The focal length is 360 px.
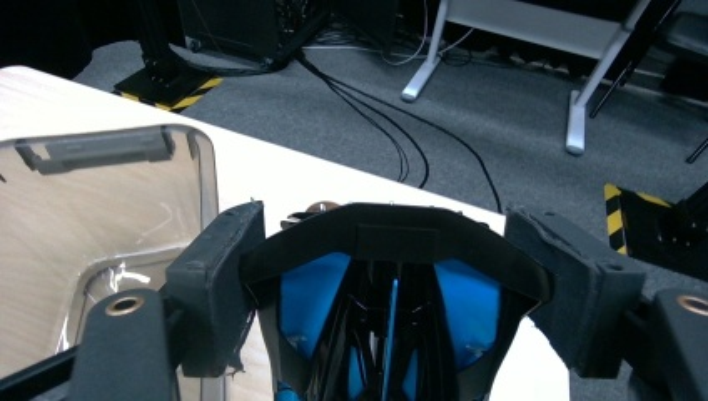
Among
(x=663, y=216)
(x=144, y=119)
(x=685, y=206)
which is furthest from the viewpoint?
(x=663, y=216)

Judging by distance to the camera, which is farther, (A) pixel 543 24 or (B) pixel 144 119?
(A) pixel 543 24

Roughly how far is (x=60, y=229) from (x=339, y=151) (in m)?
1.139

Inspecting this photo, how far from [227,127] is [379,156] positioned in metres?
0.616

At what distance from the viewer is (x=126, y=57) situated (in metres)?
1.688

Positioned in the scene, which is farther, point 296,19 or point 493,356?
point 296,19

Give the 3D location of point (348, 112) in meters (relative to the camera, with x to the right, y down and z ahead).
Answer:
(-0.023, -0.379, 1.577)

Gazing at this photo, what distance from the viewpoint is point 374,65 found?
1.861 meters

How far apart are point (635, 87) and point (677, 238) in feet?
3.647

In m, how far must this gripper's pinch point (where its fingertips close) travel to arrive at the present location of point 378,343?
0.040

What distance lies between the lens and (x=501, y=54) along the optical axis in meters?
2.009

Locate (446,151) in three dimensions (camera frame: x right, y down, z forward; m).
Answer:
(0.374, -0.196, 1.456)

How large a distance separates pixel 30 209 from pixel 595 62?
2322 millimetres

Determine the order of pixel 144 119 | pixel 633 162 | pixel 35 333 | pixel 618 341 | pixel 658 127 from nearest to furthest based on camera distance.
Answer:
pixel 618 341 → pixel 35 333 → pixel 144 119 → pixel 633 162 → pixel 658 127

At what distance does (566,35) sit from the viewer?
158.6 centimetres

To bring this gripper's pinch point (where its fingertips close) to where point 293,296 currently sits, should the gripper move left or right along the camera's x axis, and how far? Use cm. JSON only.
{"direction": "left", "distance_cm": 2.2}

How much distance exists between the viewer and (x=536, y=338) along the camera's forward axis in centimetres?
31.8

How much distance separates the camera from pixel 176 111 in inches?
58.91

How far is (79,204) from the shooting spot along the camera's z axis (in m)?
0.296

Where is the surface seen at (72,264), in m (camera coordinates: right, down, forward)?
(-0.259, 0.060, 0.332)

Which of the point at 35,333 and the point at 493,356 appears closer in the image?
the point at 493,356

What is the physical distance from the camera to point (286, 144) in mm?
1407

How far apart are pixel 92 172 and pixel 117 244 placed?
9.6 centimetres

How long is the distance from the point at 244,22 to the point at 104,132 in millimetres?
1557

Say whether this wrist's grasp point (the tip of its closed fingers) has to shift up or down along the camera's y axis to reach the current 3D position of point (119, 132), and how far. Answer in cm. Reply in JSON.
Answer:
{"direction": "up", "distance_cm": 5.7}

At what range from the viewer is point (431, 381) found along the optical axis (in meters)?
0.077

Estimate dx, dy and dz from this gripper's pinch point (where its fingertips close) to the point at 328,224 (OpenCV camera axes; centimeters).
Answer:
(-1.4, -0.2, -4.3)
